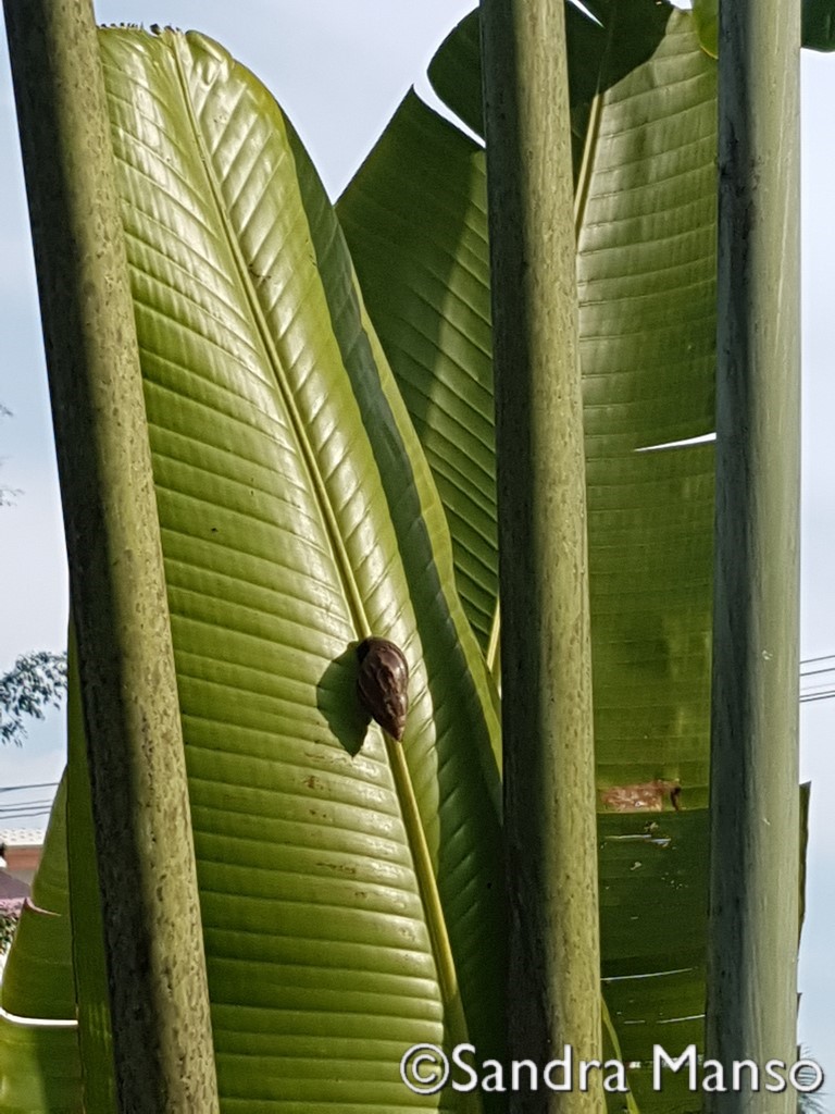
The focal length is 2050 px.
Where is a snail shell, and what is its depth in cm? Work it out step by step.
Location: (383, 684)
Opposite edges: (374, 639), (399, 741)
Size in the image = sqrt((399 - 374)^2 + (741 - 639)^2) = 105 px
Real size: about 8.2 cm
Distance = focal length * real size / size in the image = 2050 * 8.2 / 105 = 160.1 cm
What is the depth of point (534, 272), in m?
1.496
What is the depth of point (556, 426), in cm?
149.4
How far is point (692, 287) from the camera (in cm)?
196.1
